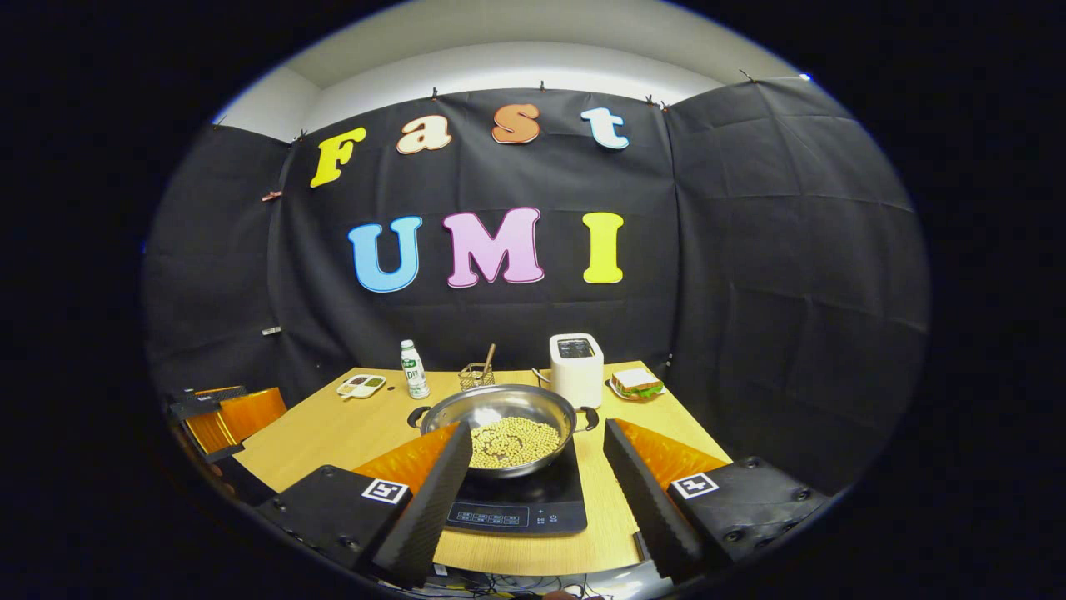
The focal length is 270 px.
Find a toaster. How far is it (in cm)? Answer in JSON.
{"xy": [576, 367], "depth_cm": 62.5}
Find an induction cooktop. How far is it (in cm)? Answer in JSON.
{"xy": [520, 500], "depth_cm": 32.2}
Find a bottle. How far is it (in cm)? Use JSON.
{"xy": [414, 369], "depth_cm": 73.4}
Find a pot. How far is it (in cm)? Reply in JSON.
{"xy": [497, 412], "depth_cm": 55.3}
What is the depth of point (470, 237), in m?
1.001
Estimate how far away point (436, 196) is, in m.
0.947
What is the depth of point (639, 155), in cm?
104.2
